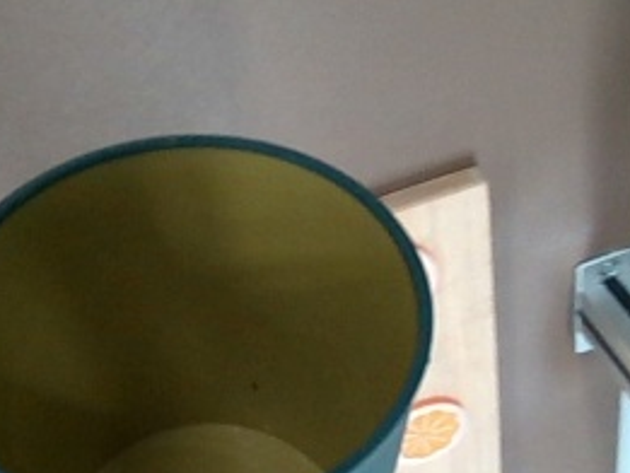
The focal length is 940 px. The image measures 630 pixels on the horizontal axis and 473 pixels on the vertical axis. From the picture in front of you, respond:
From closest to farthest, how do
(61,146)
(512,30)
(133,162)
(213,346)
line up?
(133,162)
(213,346)
(61,146)
(512,30)

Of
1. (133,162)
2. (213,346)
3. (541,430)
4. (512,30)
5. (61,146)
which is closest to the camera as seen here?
(133,162)

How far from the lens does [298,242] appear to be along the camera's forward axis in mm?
187

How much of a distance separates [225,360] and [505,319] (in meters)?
0.413

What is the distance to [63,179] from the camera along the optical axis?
0.171 meters

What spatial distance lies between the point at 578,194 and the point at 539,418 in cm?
19.6

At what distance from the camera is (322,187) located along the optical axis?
0.176m

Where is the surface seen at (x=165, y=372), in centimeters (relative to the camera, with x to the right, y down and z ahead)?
(-3.5, 3.2, 21.5)

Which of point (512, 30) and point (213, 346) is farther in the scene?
point (512, 30)

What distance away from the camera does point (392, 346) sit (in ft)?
0.574

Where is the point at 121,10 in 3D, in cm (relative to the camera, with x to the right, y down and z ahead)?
(-8.4, -9.7, 41.3)

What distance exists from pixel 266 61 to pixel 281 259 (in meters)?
0.271

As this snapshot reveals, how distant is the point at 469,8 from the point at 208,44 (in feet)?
0.417

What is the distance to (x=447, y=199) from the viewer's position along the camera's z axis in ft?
1.679

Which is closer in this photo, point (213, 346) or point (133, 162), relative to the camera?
point (133, 162)

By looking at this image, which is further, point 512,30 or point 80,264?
point 512,30

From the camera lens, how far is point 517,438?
686 mm

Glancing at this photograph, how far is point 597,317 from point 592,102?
13.9 cm

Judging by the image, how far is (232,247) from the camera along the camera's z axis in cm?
19.3

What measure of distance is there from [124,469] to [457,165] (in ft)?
1.111

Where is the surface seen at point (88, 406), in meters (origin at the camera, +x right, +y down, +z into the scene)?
(-0.051, 0.038, 0.204)

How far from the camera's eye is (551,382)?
658 mm

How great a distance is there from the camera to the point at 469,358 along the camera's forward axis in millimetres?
593
